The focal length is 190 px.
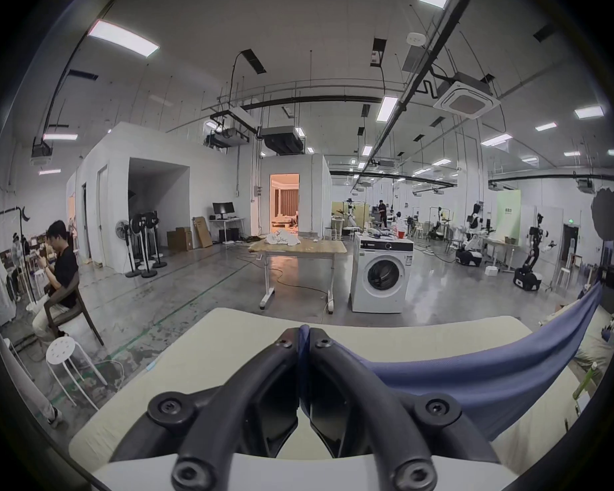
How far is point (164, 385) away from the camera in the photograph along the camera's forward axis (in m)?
0.40

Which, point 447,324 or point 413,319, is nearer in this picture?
point 447,324

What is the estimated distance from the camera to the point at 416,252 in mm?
5018

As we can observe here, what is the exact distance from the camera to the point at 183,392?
1.324ft

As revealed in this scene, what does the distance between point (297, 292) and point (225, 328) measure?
1.73 m

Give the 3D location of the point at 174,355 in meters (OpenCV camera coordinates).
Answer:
(-0.539, 0.448, 0.558)

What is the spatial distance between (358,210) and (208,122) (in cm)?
656.1

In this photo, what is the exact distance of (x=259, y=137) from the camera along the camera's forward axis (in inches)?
204.75

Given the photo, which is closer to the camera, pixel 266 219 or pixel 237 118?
pixel 237 118

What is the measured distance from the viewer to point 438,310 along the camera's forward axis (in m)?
1.88

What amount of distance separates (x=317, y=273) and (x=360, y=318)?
1.48 metres

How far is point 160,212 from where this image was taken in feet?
15.19

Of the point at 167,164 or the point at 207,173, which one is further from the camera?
the point at 207,173

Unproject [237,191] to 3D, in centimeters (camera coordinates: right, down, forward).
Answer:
(-242.6, -191.4, 612.8)

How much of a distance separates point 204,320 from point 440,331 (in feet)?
4.02

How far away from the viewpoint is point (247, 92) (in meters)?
4.57

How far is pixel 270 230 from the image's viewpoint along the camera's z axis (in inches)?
280.32

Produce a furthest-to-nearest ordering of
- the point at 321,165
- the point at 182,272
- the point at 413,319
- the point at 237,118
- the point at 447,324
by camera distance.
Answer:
the point at 321,165, the point at 237,118, the point at 182,272, the point at 413,319, the point at 447,324

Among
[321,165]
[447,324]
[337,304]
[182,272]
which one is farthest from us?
[321,165]

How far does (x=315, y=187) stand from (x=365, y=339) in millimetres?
6199

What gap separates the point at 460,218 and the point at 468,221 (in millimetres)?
2259

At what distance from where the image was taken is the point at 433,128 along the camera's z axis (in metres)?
5.99

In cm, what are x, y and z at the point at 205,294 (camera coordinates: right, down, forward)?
(-135.1, 65.6, 223.0)
